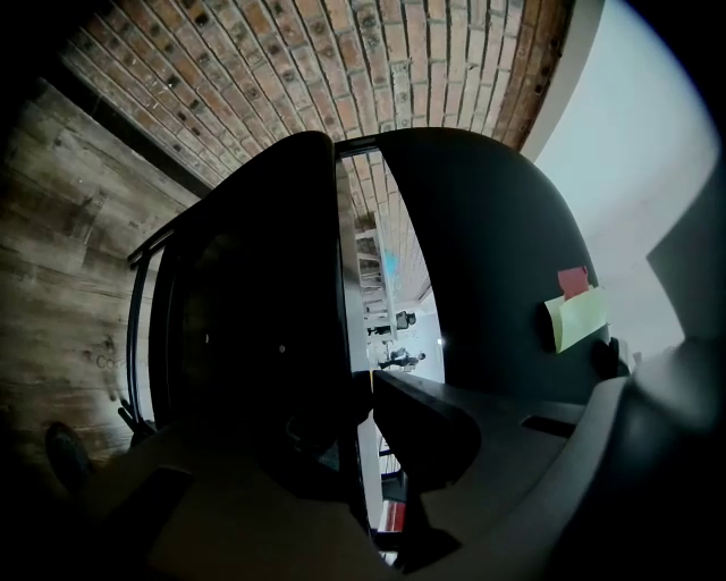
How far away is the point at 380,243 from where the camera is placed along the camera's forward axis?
33.51 inches

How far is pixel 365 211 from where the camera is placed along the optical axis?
88.8 centimetres

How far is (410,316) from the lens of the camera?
132.70 inches

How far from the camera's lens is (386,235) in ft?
3.755

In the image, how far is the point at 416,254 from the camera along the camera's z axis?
1516mm

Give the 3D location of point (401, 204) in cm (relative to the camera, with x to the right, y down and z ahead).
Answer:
(21.1, -44.8, 85.9)

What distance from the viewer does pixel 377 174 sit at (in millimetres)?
653

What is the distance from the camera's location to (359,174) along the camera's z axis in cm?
64.3

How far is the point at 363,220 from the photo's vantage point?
0.964 m

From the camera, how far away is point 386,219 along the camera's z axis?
3.192 ft
